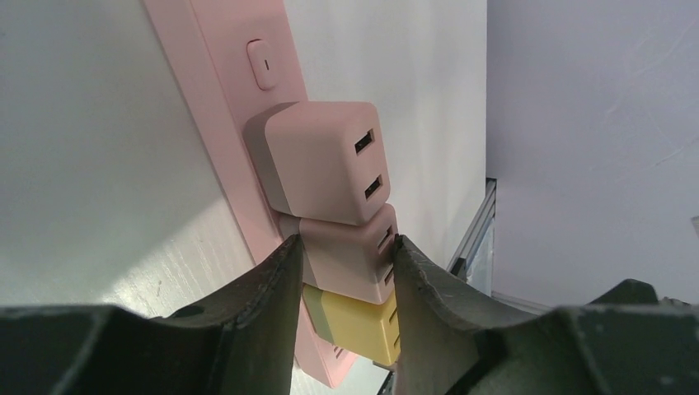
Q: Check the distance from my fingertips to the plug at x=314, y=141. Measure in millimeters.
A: 51
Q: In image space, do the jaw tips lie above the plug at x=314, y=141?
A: no
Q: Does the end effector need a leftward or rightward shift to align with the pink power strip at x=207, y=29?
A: left
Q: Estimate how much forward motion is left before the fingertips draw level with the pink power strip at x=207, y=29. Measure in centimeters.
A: 3.5
